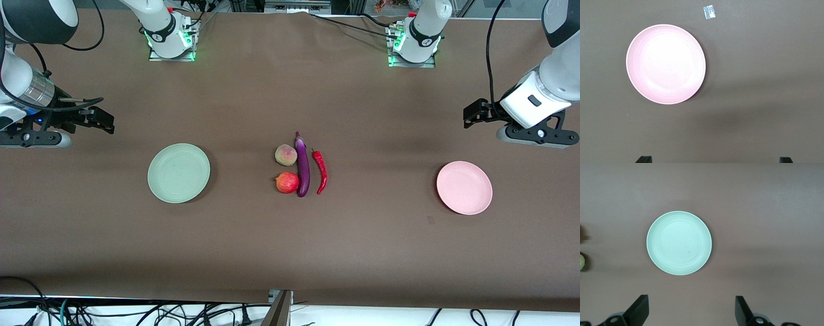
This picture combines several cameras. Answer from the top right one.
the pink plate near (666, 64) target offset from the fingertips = left: 6 in, up: 3 in, forward: 15 in
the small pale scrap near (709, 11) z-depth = 21 in
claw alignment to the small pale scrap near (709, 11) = left: 2 in, up: 8 in
